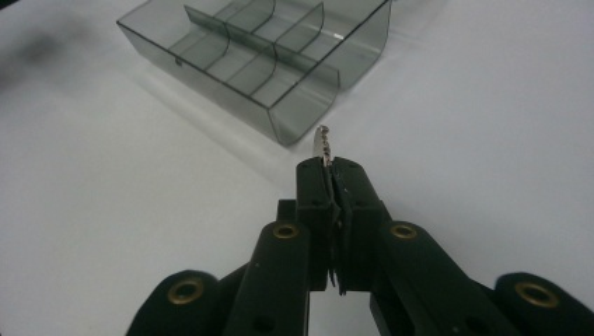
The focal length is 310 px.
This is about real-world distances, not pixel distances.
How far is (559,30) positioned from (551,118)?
88 millimetres

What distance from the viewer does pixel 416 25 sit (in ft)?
0.822

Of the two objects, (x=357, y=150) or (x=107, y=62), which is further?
(x=107, y=62)

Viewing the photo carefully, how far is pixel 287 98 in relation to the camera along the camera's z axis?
0.170 meters

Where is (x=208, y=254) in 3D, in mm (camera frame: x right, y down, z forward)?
(-51, 50, 176)

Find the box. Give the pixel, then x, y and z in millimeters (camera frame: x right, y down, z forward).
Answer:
(259, 56), at (-31, -95, 259)

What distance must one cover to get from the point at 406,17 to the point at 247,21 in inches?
5.78

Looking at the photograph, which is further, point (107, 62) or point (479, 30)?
point (107, 62)

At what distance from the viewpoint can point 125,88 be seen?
0.271 m

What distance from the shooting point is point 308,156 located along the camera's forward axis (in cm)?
20.0

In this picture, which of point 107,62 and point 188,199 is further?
point 107,62

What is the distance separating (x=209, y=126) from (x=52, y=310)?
0.480 feet

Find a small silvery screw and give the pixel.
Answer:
(322, 143)

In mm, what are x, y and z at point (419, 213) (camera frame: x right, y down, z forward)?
(68, 25, 168)

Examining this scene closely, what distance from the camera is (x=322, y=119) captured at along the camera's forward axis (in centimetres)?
21.4

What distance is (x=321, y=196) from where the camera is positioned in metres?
0.083

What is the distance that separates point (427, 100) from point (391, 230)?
16.3cm

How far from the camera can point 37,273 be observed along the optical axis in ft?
0.616

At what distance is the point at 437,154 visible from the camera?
0.185m
